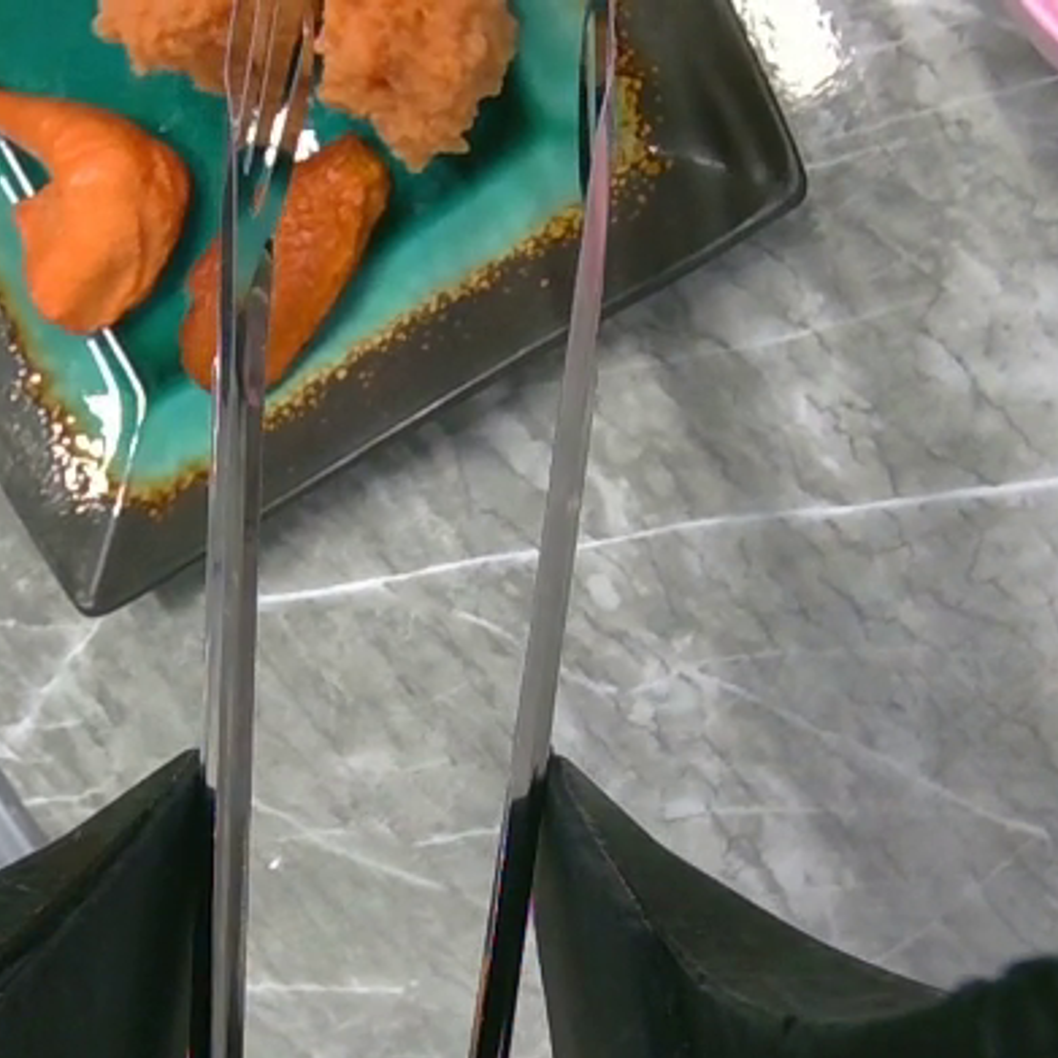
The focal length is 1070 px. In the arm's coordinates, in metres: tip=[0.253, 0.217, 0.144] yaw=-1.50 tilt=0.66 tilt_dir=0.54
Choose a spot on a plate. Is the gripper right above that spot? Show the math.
Plate: pixel (93, 426)
Going straight down, the gripper lands at: (568, 572)
Offset right in the image ≈ -0.125 m
Offset up in the image ≈ 0.034 m
Image right, in the arm's axes = (cos(yaw), sin(yaw)) = (cos(-1.50), sin(-1.50)) = (0.071, -0.997)
Image up, in the arm's axes = (-sin(yaw), cos(yaw)) = (0.997, 0.071)
Move = offset right · image right + offset up · image up = -0.125 · (0.071, -0.997) + 0.034 · (0.997, 0.071) = (0.025, 0.127) m
Goal = tip + move = (0.253, 0.217) + (0.025, 0.127) = (0.278, 0.344) m
Length of the move = √(0.025² + 0.127²) = 0.129 m
Lined up (within 0.02 m)? 0.129 ≥ 0.02, so no
